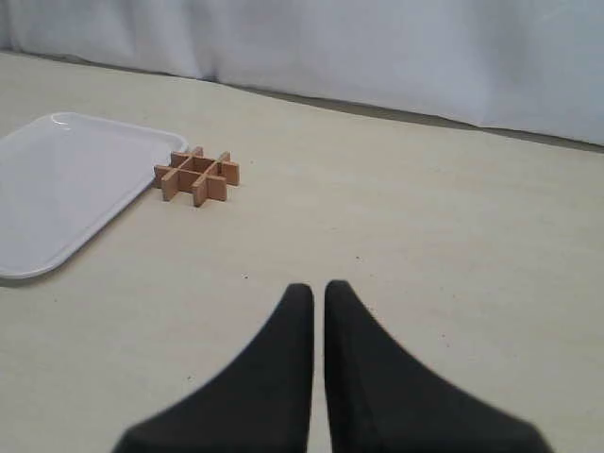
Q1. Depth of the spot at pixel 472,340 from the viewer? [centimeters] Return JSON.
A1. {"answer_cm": 35.2}

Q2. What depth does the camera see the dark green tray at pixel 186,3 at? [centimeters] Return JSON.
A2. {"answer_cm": null}

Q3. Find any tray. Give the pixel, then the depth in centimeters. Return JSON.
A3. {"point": [56, 189], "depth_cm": 46.9}

